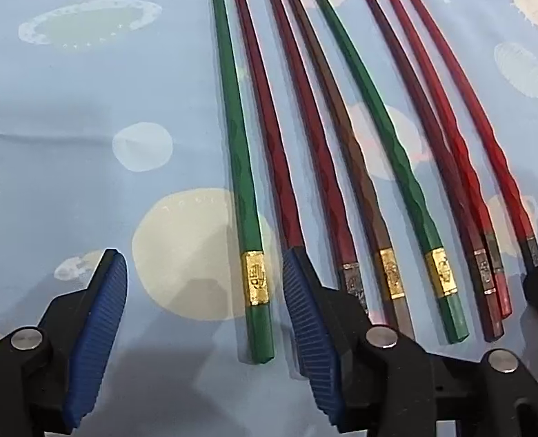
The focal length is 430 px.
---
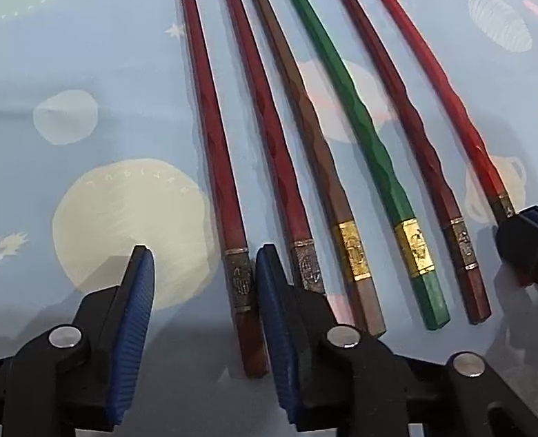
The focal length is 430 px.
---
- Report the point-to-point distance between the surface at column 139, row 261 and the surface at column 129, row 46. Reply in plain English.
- About 9.2 centimetres.
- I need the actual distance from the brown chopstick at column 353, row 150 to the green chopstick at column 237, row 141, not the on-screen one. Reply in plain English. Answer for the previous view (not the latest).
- 5.1 centimetres or so.
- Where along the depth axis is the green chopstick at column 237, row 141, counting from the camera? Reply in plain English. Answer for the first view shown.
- That's 17.2 centimetres.
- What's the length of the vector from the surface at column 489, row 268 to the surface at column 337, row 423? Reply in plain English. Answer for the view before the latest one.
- ~12.9 centimetres
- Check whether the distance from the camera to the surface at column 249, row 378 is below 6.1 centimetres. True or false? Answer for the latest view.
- false
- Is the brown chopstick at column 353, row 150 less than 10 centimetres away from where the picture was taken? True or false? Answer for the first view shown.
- false
